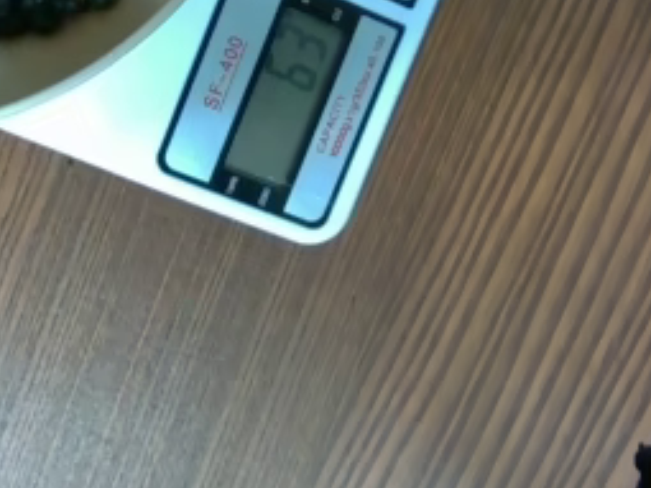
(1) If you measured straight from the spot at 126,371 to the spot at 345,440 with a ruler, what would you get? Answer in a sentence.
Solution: The actual distance between the spot at 126,371 and the spot at 345,440 is close to 8cm.
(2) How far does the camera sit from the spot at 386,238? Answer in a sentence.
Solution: In this image, the depth of the spot at 386,238 is roughly 28cm.
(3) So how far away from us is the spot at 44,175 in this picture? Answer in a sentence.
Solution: In this image, the depth of the spot at 44,175 is roughly 26cm.
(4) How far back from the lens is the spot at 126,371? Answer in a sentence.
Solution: In camera coordinates, the spot at 126,371 has a depth of 28cm.
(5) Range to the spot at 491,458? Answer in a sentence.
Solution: The camera sees the spot at 491,458 at a depth of 30cm.
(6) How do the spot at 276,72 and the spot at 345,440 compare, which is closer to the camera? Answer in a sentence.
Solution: Between the spot at 276,72 and the spot at 345,440, the one closer to the camera is the spot at 276,72.
